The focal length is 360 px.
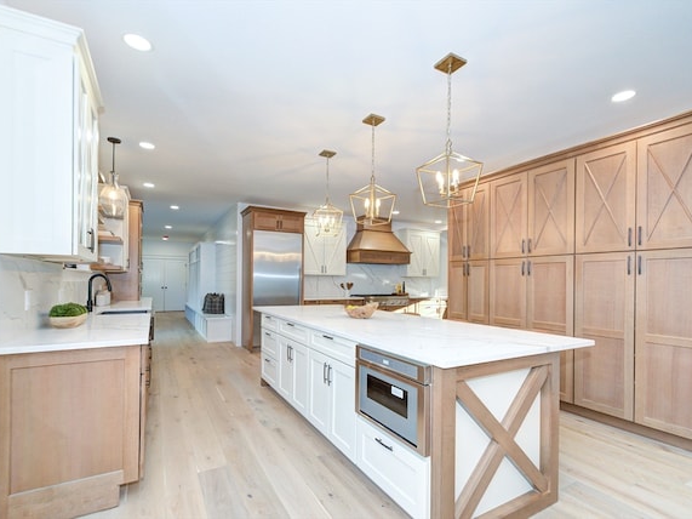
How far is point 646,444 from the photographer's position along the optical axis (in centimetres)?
274

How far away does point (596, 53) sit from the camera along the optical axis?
2.00 metres

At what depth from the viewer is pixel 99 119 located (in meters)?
2.99

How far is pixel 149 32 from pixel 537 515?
3.32 metres

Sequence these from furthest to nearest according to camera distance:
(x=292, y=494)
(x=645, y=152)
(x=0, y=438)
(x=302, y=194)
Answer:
(x=302, y=194) > (x=645, y=152) > (x=292, y=494) > (x=0, y=438)

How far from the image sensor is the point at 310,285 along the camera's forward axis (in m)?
7.21

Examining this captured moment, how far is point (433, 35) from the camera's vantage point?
189 centimetres

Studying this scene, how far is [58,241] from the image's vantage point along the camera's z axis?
1.82 m

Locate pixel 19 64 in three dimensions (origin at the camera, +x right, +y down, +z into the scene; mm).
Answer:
(-1542, -922, 1719)

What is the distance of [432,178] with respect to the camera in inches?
184

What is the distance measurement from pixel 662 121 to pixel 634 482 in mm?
2618

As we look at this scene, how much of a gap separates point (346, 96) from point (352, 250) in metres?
4.91

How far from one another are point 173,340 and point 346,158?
205 inches

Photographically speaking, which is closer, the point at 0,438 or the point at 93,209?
the point at 0,438

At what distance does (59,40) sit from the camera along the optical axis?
1.75 meters

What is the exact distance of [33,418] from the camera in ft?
5.91

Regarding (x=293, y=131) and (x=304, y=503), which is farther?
(x=293, y=131)

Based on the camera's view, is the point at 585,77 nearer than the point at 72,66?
No

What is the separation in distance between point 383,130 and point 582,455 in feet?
9.74

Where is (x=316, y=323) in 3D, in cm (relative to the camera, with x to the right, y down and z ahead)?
(-22, 50, 279)

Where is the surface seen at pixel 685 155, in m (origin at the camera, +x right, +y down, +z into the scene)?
(2.55, -0.78, 2.63)

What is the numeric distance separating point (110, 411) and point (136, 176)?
364 centimetres

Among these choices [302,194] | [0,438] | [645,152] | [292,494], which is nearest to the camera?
[0,438]
